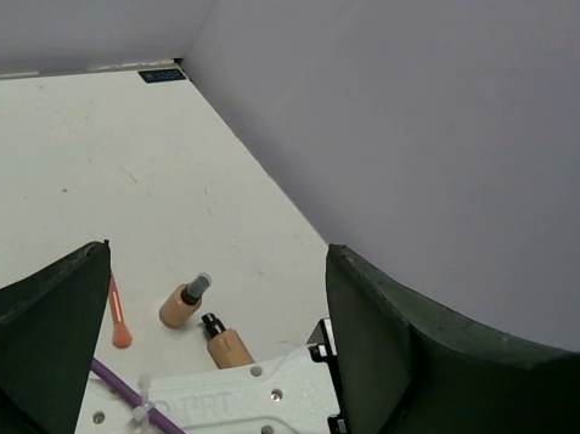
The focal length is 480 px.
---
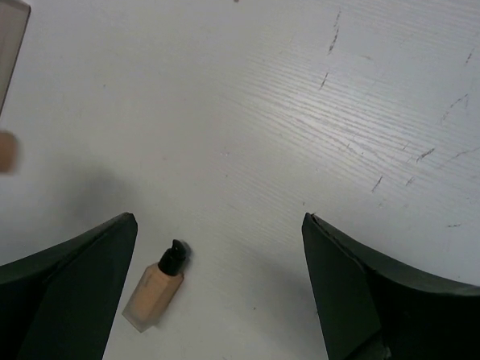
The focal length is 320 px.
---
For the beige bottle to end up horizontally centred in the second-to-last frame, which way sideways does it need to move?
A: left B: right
B
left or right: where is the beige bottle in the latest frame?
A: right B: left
B
